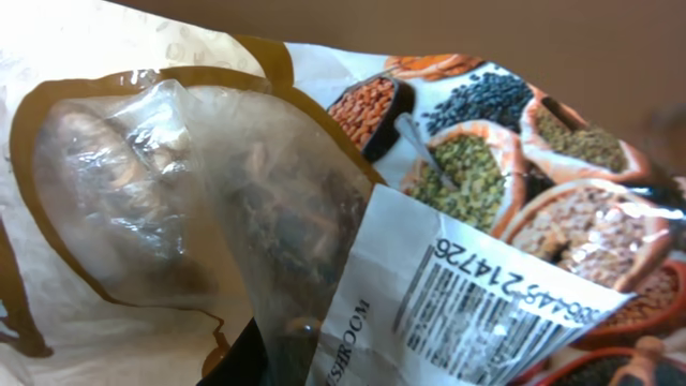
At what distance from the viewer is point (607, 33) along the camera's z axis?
0.376m

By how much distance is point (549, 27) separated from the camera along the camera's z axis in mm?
397

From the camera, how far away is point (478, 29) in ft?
1.394
